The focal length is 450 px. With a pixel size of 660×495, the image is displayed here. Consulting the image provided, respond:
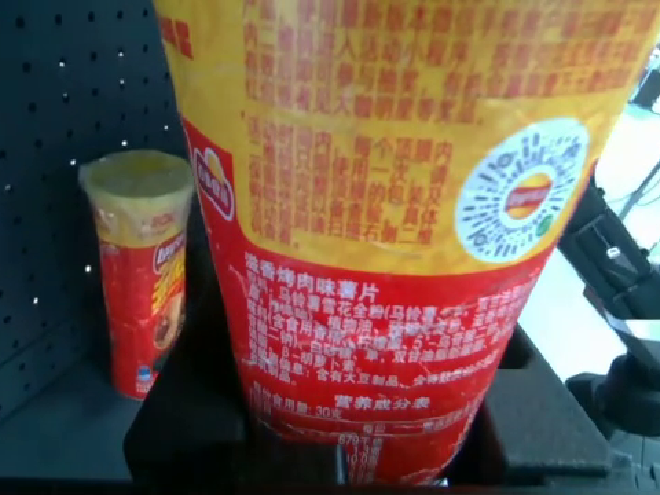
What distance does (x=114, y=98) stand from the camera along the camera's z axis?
334 mm

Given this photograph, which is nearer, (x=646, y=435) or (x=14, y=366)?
(x=14, y=366)

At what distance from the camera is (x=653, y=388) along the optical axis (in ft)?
1.456

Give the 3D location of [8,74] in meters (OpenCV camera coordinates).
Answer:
(-0.192, -0.103, 0.256)

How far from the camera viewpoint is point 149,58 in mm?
353

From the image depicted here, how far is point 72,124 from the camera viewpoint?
12.12 inches

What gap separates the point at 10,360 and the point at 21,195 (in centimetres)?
13.0

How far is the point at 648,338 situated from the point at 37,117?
52.1 cm

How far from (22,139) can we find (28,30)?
0.065 meters

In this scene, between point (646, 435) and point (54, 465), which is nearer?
point (54, 465)

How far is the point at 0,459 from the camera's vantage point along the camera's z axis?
0.309 m

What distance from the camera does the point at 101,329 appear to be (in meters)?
0.406

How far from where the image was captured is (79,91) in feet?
0.997

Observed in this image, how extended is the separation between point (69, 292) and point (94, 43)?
0.635ft

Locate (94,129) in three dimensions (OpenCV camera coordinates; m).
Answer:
(-0.177, -0.088, 0.327)

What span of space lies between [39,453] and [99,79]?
28.1cm

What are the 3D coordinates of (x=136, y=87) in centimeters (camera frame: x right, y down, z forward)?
(-15.4, -12.8, 35.0)

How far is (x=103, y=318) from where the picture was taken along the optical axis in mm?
405

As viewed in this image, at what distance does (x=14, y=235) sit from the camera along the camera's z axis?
0.295 m

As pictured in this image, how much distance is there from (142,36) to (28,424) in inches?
12.40
